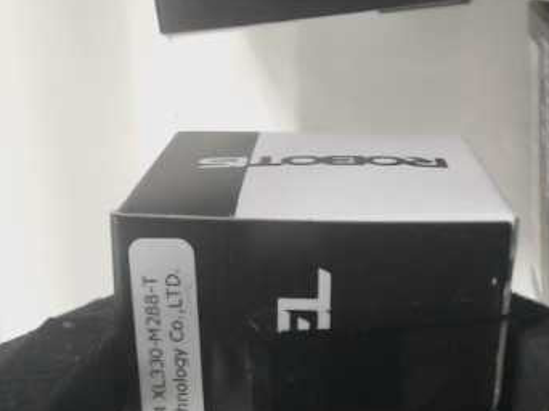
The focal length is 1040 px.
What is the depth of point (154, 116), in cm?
21.9
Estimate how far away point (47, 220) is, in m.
0.230
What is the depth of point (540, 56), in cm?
17.4
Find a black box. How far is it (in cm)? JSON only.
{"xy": [315, 283], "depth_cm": 11.8}
